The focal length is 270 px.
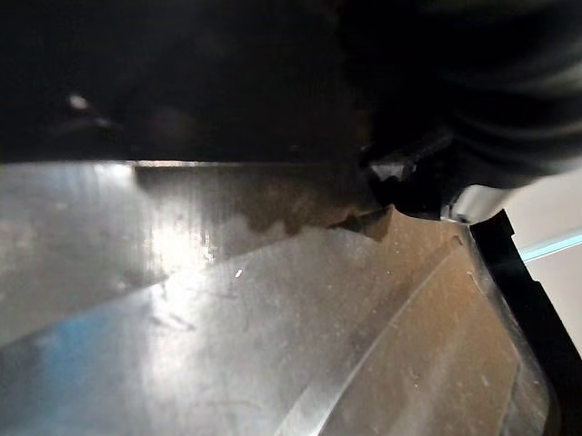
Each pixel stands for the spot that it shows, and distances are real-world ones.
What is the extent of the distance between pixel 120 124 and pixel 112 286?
0.04 metres

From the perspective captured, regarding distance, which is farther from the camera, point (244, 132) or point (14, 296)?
point (244, 132)

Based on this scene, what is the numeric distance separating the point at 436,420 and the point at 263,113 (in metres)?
0.14

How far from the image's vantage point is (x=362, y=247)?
11.7 centimetres

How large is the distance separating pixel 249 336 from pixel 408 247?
0.09m

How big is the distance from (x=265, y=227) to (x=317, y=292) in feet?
0.10

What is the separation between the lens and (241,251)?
3.42 inches

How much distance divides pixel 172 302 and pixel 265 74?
6.0 centimetres

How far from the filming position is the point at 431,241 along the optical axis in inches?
5.61

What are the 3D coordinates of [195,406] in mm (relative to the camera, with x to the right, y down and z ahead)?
(-24, 43, 65)

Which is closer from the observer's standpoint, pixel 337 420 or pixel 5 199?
pixel 5 199

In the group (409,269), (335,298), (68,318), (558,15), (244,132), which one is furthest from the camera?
(409,269)

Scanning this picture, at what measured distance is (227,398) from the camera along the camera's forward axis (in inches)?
2.81

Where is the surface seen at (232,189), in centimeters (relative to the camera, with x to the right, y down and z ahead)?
(-2.2, -1.2, 9.0)

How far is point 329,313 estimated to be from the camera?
103mm

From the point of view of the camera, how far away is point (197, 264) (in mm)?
78

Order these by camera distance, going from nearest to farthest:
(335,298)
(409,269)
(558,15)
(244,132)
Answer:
(558,15) < (244,132) < (335,298) < (409,269)

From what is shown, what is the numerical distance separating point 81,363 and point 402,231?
4.84 inches

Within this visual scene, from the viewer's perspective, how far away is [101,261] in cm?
6.4

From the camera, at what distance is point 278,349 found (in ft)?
0.29

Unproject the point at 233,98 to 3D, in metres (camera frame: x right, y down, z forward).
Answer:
(-0.016, -0.031, 0.067)

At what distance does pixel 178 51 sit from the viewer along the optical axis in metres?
0.05
